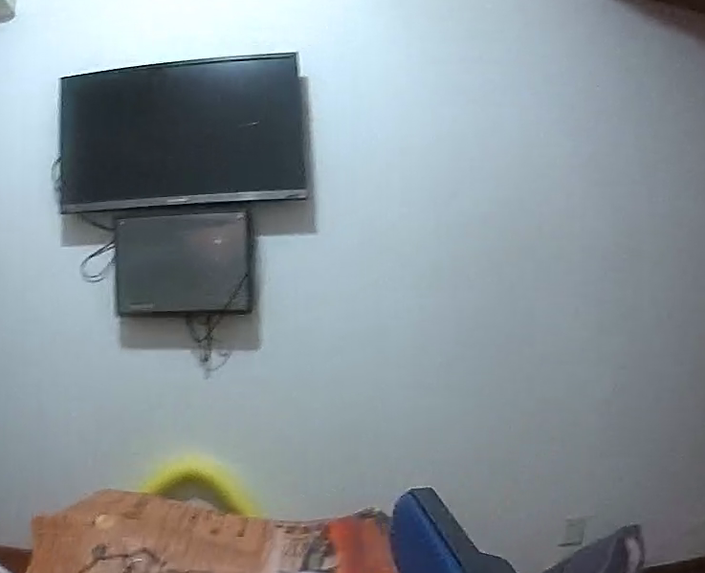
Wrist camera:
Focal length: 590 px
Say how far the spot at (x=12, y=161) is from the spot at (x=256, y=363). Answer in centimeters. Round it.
They're about 101 cm apart.

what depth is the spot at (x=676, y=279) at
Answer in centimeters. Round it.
179 cm or so.

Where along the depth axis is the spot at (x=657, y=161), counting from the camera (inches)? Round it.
Around 71 in.

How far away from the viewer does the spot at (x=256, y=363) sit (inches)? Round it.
I'd estimate 66 in.

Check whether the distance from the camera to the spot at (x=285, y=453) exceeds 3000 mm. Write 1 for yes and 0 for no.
0

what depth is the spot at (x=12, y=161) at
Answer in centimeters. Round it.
162 cm.

